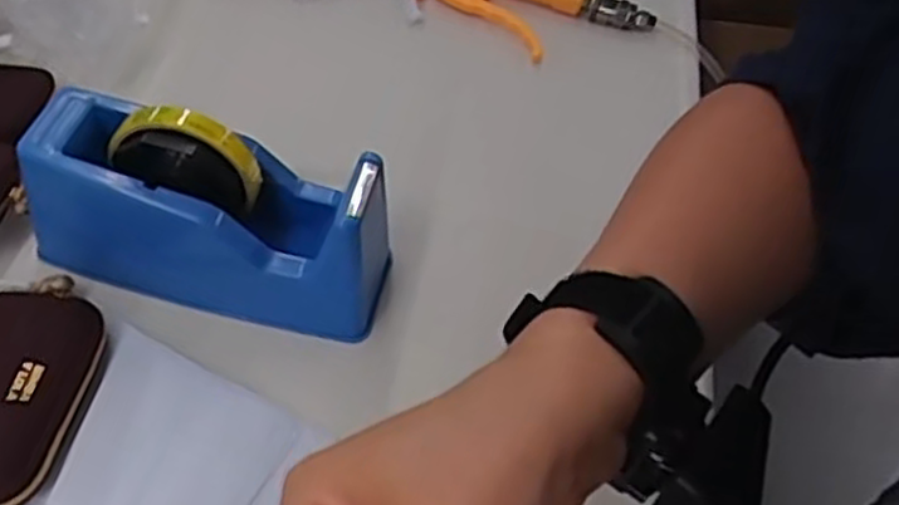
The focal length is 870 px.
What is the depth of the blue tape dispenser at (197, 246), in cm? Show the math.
Edges: (20, 173), (391, 256)
Actual span: about 21.4 cm
Span in pixels = sqrt((391 - 20)^2 + (256 - 173)^2) = 380 px
Distance from the camera = focal length * actual span / span in pixels = 870 * 21.4 / 380 = 49.0 cm
